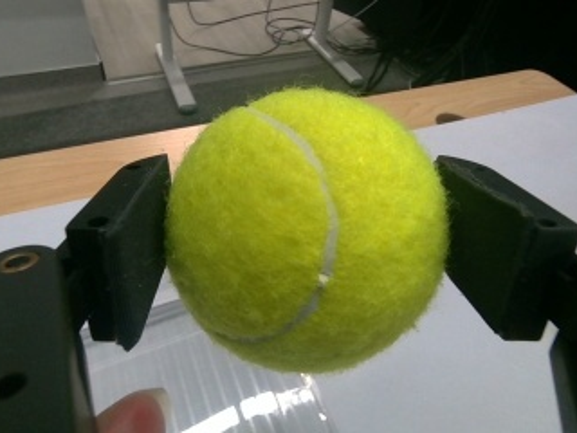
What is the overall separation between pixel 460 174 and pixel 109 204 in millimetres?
83

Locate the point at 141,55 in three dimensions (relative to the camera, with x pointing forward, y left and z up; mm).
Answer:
(1739, 667, 733)

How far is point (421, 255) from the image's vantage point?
87mm

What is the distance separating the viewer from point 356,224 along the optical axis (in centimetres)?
8.0

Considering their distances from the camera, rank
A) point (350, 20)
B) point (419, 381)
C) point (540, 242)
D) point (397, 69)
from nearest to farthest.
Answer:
1. point (540, 242)
2. point (419, 381)
3. point (397, 69)
4. point (350, 20)

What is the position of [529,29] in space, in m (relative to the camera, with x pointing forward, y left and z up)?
(1.328, -0.807, 0.627)

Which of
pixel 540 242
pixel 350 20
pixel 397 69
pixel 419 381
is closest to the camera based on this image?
pixel 540 242

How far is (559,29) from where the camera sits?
1247mm

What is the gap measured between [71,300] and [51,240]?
0.265m

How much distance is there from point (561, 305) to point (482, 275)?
0.016 meters

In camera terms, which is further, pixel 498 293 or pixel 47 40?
pixel 47 40

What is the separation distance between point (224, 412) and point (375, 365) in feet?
0.327

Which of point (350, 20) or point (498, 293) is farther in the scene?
point (350, 20)

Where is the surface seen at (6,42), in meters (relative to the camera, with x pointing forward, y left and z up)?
(1.378, 1.034, 0.638)

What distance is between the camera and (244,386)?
0.237 metres

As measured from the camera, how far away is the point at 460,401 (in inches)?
9.75

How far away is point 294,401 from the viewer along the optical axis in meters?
0.233

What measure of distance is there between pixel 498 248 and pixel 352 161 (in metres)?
0.037

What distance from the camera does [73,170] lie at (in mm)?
377

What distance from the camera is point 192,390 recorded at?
9.16 inches

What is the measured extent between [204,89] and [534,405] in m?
1.614

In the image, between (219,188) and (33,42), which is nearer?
(219,188)

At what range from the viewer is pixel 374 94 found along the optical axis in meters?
1.755
